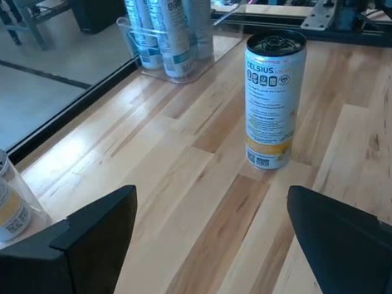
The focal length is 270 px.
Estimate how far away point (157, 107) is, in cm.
47.0
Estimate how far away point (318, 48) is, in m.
0.531
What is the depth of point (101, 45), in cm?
295.1
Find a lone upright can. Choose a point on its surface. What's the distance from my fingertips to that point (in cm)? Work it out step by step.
Where the fingertips would meet: at (217, 198), depth: about 11.0 cm
Lone upright can: at (273, 99), depth: about 26.2 cm
Ahead = object depth - fingertip depth = 26.2 - 11.0 = 15.2 cm
Right of the fingertips: about 6.9 cm
Down from the fingertips: about -7.0 cm
Distance = sqrt(ahead^2 + right^2 + down^2) = sqrt(15.2^2 + 6.9^2 + (-7.0)^2) = 18.1 cm
